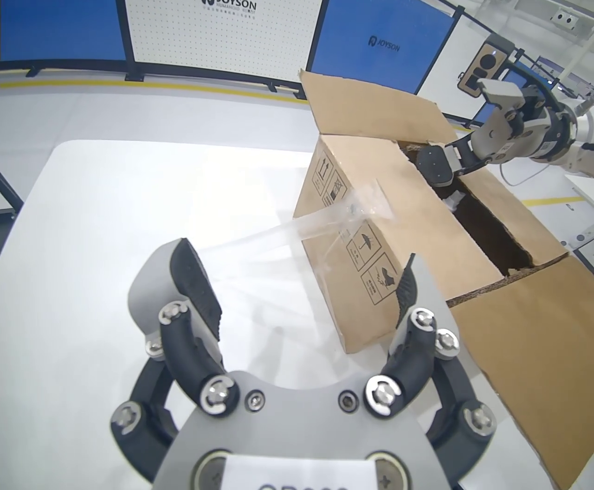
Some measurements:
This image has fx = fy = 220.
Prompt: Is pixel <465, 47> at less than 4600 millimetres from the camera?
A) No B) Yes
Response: B) Yes

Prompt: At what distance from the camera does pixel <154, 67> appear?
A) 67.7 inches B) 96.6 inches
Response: A) 67.7 inches

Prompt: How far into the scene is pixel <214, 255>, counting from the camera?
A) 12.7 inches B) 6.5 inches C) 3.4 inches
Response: A) 12.7 inches

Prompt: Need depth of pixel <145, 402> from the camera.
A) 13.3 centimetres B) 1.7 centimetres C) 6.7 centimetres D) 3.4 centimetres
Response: C) 6.7 centimetres

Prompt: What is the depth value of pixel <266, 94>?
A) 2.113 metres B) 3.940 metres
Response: A) 2.113 metres

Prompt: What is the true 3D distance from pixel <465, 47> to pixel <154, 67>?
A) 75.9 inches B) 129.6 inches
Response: B) 129.6 inches

